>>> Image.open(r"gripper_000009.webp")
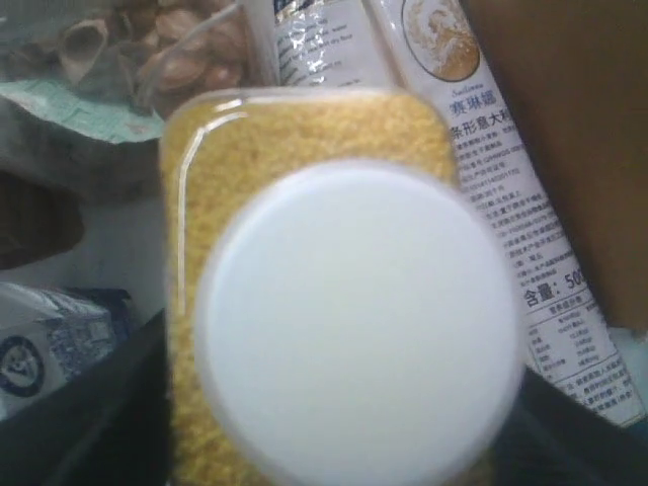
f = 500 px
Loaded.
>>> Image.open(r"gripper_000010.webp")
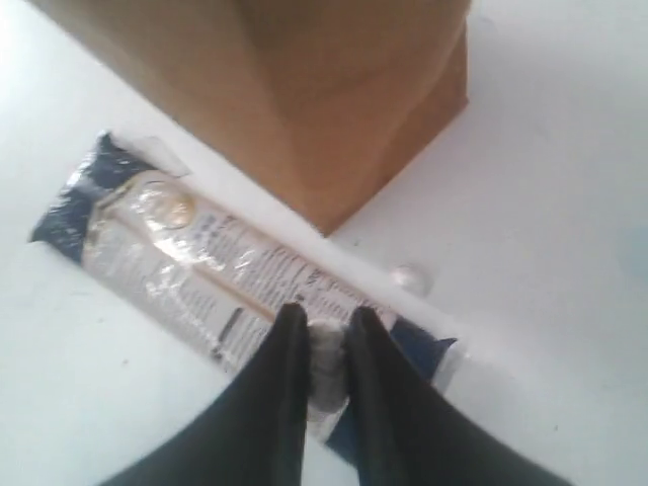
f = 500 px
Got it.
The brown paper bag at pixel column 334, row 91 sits 20.0 cm from the camera.
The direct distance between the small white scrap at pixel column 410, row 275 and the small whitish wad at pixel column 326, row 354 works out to 23.4 cm.
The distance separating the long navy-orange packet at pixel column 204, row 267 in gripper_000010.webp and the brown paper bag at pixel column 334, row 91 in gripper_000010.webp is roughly 17.6 cm.
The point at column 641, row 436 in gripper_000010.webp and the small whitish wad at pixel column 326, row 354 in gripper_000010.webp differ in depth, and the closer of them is the small whitish wad at pixel column 326, row 354 in gripper_000010.webp.
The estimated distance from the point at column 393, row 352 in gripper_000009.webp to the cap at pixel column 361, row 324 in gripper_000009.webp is 0.6 cm.
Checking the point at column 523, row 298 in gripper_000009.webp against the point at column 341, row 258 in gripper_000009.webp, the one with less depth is the point at column 341, row 258 in gripper_000009.webp.
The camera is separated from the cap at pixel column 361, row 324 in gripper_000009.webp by 6.6 cm.
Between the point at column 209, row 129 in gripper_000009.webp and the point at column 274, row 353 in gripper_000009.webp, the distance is 3.8 cm.
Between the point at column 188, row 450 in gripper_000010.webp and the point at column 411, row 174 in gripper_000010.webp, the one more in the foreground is the point at column 188, row 450 in gripper_000010.webp.
